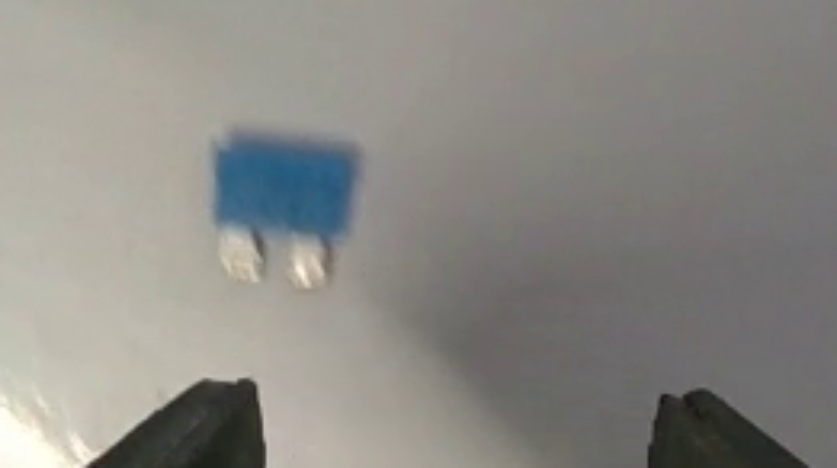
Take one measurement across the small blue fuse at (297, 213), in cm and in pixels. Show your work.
Physical size ~ 2.0 cm
Edge pixels: (216, 203), (349, 220)
Size in the image = sqrt((349 - 216)**2 + (220 - 203)**2) = 134 px
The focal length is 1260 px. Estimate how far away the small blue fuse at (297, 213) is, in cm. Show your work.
Depth = focal length * physical size / size in the image = 1260 * 2.0 / 134 = 18.8 cm
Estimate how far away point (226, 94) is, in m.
0.182
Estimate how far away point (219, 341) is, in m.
0.186
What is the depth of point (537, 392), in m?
0.182
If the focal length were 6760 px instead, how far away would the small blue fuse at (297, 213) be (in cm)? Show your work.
Depth = focal length * physical size / size in the image = 6760 * 2.0 / 134 = 100.9 cm
